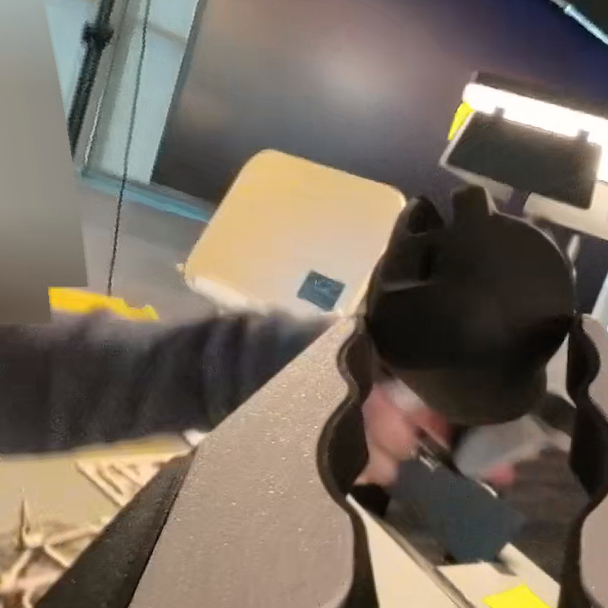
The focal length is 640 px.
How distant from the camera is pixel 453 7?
1.91 m

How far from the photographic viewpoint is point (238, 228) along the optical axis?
38.70 inches

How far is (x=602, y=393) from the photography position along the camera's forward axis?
0.316 ft

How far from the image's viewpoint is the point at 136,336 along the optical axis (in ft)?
1.26

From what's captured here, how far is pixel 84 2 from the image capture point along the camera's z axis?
3.01 m

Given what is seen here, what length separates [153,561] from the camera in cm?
8.1

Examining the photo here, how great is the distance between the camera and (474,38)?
6.398ft
